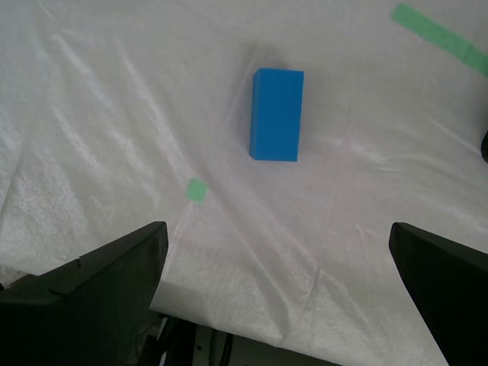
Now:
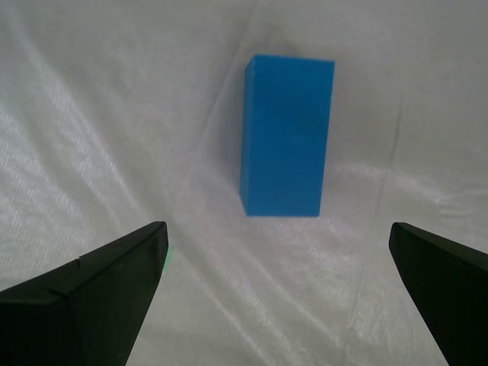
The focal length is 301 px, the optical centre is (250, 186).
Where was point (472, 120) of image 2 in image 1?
[397, 108]
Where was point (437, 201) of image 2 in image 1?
[377, 161]
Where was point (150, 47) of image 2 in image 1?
[197, 63]
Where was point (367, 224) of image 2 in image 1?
[331, 175]
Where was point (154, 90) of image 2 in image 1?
[198, 88]
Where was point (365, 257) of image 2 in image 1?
[331, 198]
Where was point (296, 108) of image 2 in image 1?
[282, 97]
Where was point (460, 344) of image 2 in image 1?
on the gripper
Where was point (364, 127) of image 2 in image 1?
[327, 112]
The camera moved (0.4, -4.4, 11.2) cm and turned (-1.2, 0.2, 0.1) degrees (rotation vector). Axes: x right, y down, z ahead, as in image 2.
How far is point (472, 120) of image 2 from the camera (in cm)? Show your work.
Match in image 1: (397, 108)
Lens distortion: small
Corrected for the turn = (397, 108) rotated by (1.2, -0.2, -0.1) degrees = (396, 101)
Shift in x = 396 - 472 = -76 px
Pixels from centre = 396 - 250 = 146 px
Depth = (focal length * move right - pixels from centre * move ahead) / shift = (301 * 0.4 - 146 * 11.2) / (-76) = (120.4 - 1635.2) / (-76) = -1514.8 / (-76) = 19.9 cm
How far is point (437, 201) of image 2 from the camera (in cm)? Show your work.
Match in image 1: (377, 161)
Lens distortion: small
Corrected for the turn = (377, 161) rotated by (1.2, -0.2, -0.1) degrees = (376, 154)
Shift in x = 376 - 437 = -61 px
Pixels from centre = 376 - 250 = 126 px
Depth = (focal length * move right - pixels from centre * move ahead) / shift = (301 * 0.4 - 126 * 11.2) / (-61) = (120.4 - 1411.2) / (-61) = -1290.8 / (-61) = 21.2 cm
